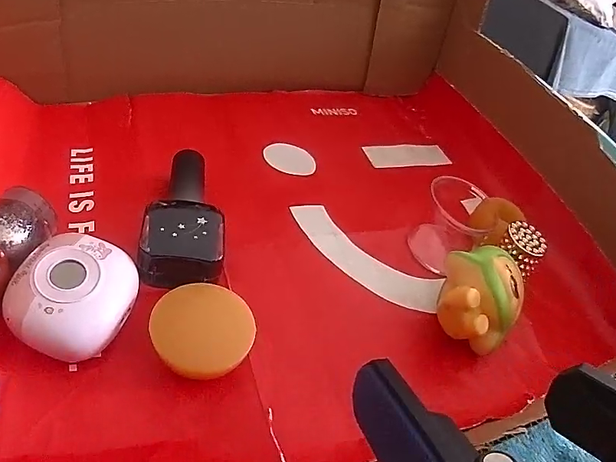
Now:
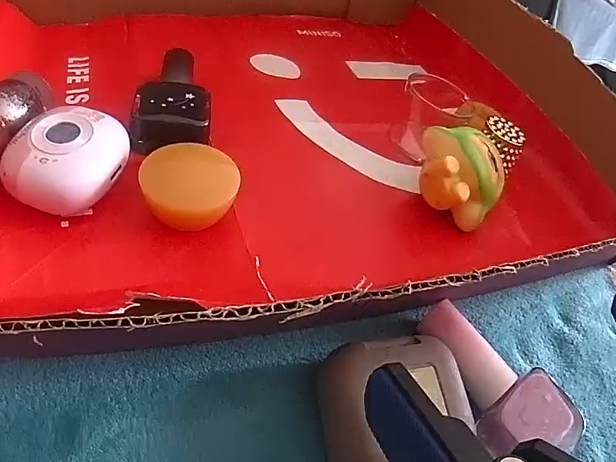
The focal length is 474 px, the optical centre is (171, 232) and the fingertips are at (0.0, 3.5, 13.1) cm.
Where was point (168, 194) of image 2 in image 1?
[181, 353]
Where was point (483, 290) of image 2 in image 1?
[495, 433]
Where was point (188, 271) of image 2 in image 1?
[200, 427]
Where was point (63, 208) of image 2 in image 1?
[71, 355]
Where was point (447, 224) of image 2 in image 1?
[464, 350]
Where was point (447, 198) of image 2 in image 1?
[465, 331]
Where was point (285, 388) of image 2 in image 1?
out of view
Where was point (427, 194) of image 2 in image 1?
[445, 323]
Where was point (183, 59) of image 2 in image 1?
[193, 162]
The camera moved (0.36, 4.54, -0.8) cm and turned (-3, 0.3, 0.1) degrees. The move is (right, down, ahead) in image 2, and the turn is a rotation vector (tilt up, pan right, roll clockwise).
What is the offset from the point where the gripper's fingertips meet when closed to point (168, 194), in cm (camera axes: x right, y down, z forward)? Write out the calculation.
In image 1: (181, 353)
Lens distortion: small
Without the rotation = (181, 353) rotated by (3, -0.3, -0.1) degrees = (179, 327)
Disparity in y = 327 - 194 = 133 px
Pixels from centre = 327 - 232 = 95 px
Depth = (focal length * move down - pixels from centre * move ahead) / disparity = (474 * 4.54 - 95 * (-0.8)) / 133 = (2151.96 - (-76)) / 133 = 2227.96 / 133 = 16.8 cm
Right of the camera = (x - centre x) * depth / focal length = (168 - 171) * 16.8 / 474 = -0.1 cm
Down from the camera = (y - centre y) * depth / focal length = (194 - 232) * 16.8 / 474 = -1.3 cm
From the fingertips = (right, down, depth) - fingertips = (-0.1, -1.3, 16.8) - (0.0, 3.5, 13.1) = (-0.1, -4.8, 3.7) cm
If I closed now, would that point be between the fingertips? no
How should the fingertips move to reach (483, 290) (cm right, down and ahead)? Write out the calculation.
In image 1: (495, 433)
Lens distortion: too large to triangulate
Estimated depth: about 15.1 cm
Right of the camera: about 11.9 cm
Down from the camera: about 2.2 cm
From the fingertips = (right, down, depth) - fingertips = (11.9, 2.2, 15.1) - (0.0, 3.5, 13.1) = (11.9, -1.3, 2.0) cm
If I closed now, would that point be between the fingertips? no
